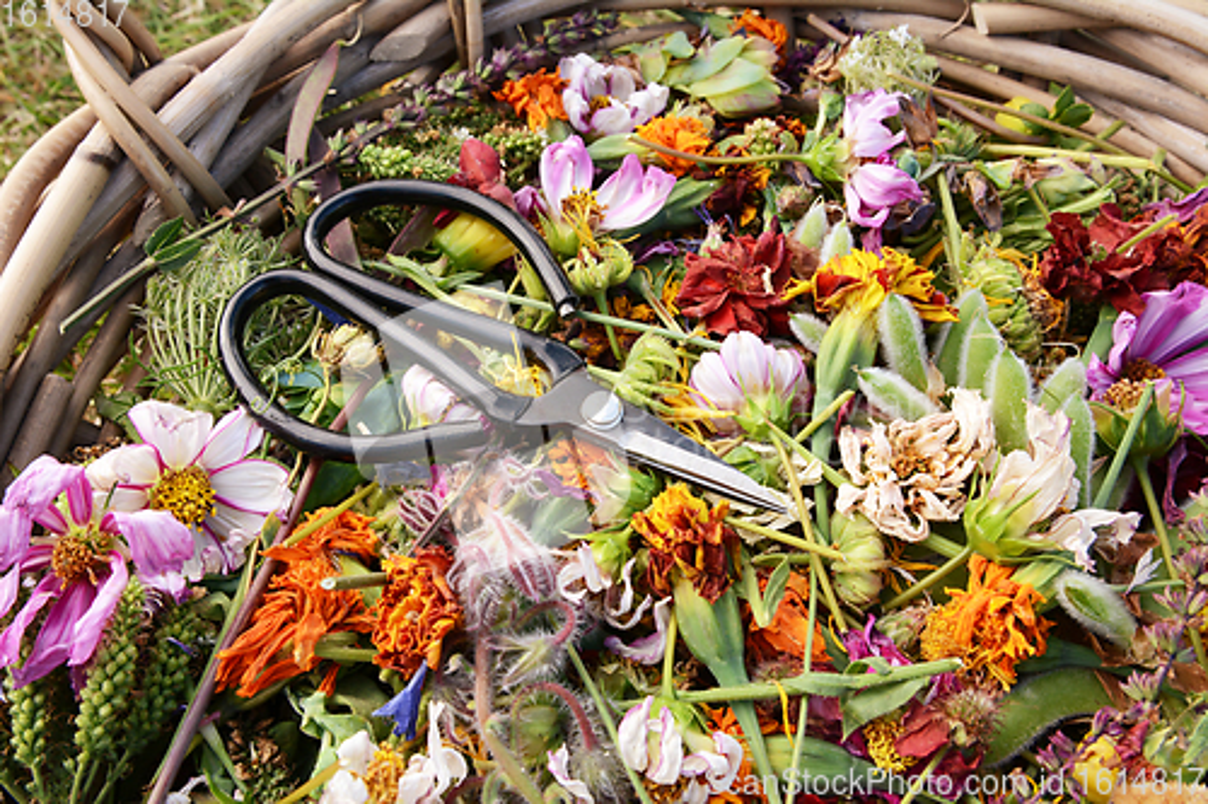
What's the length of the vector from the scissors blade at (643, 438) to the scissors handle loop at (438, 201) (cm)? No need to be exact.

~11 centimetres

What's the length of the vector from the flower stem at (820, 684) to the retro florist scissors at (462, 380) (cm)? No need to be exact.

~13 centimetres

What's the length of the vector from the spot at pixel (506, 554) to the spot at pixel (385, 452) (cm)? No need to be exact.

~5 centimetres

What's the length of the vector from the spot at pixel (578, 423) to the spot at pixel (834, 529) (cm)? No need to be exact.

~8 centimetres

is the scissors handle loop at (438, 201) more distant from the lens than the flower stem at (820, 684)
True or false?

true

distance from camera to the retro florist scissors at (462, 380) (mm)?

~308 millimetres

